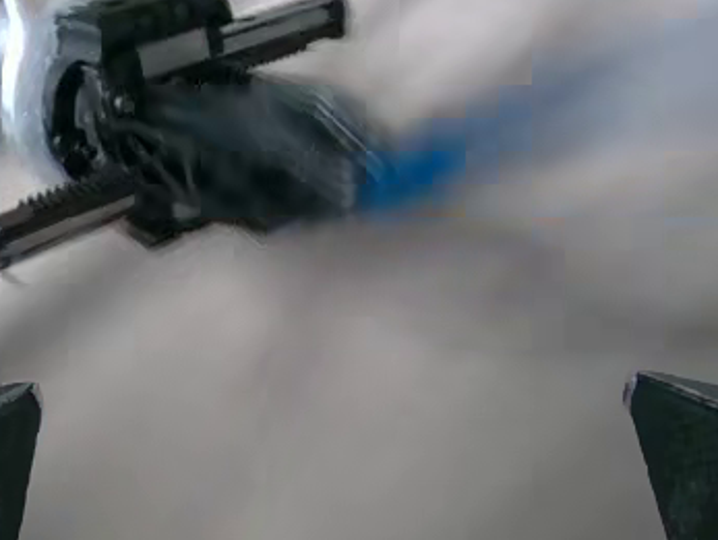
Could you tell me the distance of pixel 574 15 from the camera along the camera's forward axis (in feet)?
0.839

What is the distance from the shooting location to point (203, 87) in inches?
7.93

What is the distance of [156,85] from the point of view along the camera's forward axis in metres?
0.198

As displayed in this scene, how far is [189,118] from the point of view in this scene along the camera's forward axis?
0.636ft

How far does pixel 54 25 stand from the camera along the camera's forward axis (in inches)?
7.84

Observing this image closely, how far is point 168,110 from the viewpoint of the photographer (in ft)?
0.638

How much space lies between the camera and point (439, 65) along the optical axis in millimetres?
282

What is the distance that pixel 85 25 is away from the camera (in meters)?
0.190

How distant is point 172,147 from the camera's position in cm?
19.4
